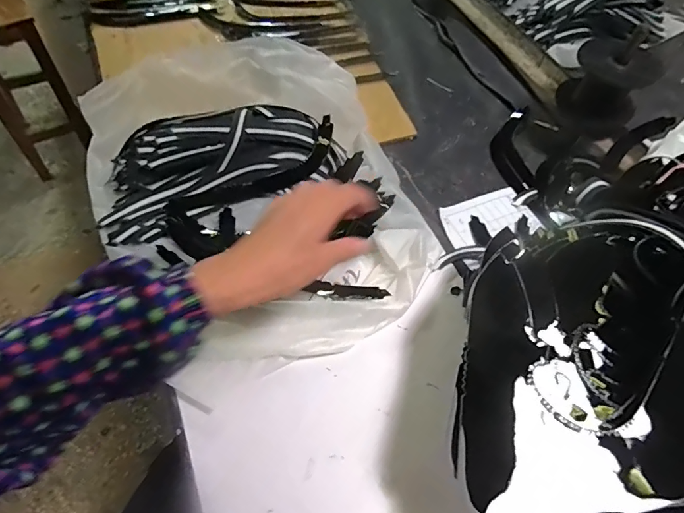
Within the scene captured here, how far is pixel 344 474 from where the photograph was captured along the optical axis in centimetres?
35.6

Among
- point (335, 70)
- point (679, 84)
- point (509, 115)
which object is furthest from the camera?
point (679, 84)

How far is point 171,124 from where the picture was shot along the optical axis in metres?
0.503

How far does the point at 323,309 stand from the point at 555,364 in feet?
0.680

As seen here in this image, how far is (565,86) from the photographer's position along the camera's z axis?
582mm

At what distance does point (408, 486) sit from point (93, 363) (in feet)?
0.868

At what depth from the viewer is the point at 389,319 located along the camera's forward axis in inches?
17.22

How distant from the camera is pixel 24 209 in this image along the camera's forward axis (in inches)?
60.27

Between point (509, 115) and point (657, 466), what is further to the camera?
point (509, 115)

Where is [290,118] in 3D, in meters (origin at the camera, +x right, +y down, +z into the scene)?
(-0.063, -0.166, 0.527)

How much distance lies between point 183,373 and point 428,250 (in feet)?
0.919

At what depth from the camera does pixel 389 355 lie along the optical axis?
0.420m

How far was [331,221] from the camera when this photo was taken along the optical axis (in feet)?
1.096

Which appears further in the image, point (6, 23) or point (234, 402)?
point (6, 23)

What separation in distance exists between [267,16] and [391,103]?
304 millimetres

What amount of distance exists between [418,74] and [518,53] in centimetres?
14.9

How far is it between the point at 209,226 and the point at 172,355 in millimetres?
245

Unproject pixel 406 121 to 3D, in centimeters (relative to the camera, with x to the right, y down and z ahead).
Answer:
(9.1, -18.9, 61.8)

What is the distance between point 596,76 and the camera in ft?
1.743

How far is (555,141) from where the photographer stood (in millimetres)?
602

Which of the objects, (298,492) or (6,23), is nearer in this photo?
(298,492)

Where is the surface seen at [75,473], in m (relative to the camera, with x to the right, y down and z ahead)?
(-0.671, 0.548, 1.020)

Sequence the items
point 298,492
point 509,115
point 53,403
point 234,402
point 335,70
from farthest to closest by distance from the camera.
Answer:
point 509,115 > point 335,70 > point 234,402 > point 298,492 > point 53,403
